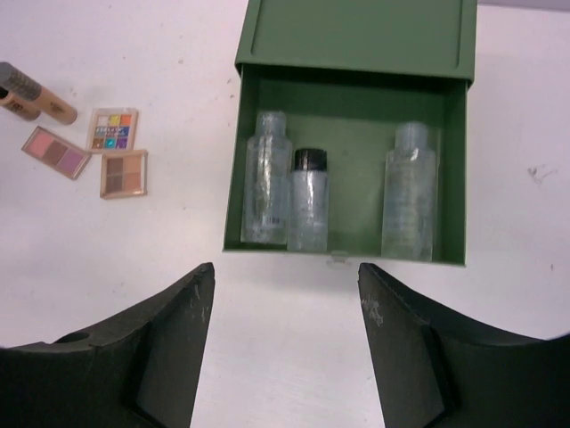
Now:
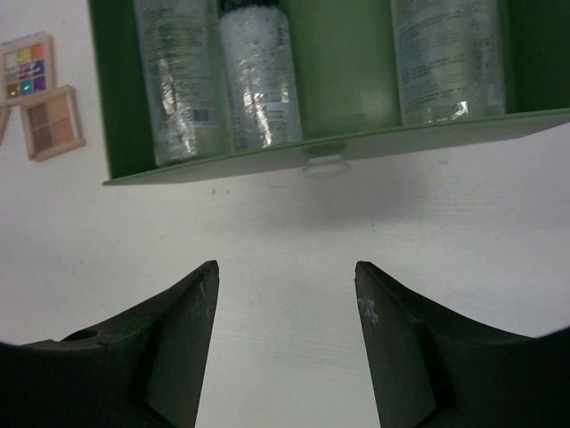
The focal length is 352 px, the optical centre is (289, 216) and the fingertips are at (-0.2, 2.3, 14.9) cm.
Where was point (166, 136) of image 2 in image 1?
[254, 228]
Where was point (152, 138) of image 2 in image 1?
[242, 224]
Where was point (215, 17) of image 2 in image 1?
[290, 168]
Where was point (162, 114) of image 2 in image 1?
[254, 215]
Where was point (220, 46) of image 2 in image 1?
[291, 185]
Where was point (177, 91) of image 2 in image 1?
[265, 205]
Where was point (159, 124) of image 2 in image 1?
[251, 220]
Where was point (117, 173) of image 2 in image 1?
[226, 247]
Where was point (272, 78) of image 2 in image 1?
[318, 210]
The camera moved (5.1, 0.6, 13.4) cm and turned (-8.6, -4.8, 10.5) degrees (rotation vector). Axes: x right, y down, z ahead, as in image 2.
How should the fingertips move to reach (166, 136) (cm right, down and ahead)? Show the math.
Match in image 1: (254, 228)
Lens distortion: small
Corrected for the turn = (254, 228) rotated by (8.6, 4.8, -10.5) degrees = (281, 179)
Shift in x = 281 - 166 = 115 px
Pixels from centre = 281 - 289 = -8 px
Depth = (focal length * move right - pixels from centre * move ahead) / shift = (352 * 5.1 - (-8) * 13.4) / 115 = (1795.2 - (-107.2)) / 115 = 1902.4 / 115 = 16.5 cm
Right of the camera = (x - centre x) * depth / focal length = (166 - 289) * 16.5 / 352 = -5.8 cm
Down from the camera = (y - centre y) * depth / focal length = (136 - 216) * 16.5 / 352 = -3.8 cm
From the fingertips = (right, down, depth) - fingertips = (-5.8, -3.8, 16.5) - (-0.2, 2.3, 14.9) = (-5.6, -6.1, 1.6) cm
Is that point where the fingertips would close? no
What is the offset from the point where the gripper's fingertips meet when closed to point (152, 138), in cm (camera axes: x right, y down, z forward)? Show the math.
Match in image 1: (242, 224)
Lens distortion: small
Corrected for the turn = (242, 224) rotated by (8.6, 4.8, -10.5) degrees = (269, 177)
Shift in x = 269 - 152 = 117 px
Pixels from centre = 269 - 289 = -20 px
Depth = (focal length * move right - pixels from centre * move ahead) / shift = (352 * 5.1 - (-20) * 13.4) / 117 = (1795.2 - (-268)) / 117 = 2063.2 / 117 = 17.6 cm
Right of the camera = (x - centre x) * depth / focal length = (152 - 289) * 17.6 / 352 = -6.9 cm
Down from the camera = (y - centre y) * depth / focal length = (138 - 216) * 17.6 / 352 = -3.9 cm
From the fingertips = (right, down, depth) - fingertips = (-6.9, -3.9, 17.6) - (-0.2, 2.3, 14.9) = (-6.7, -6.2, 2.7) cm
Is that point where the fingertips would close? no
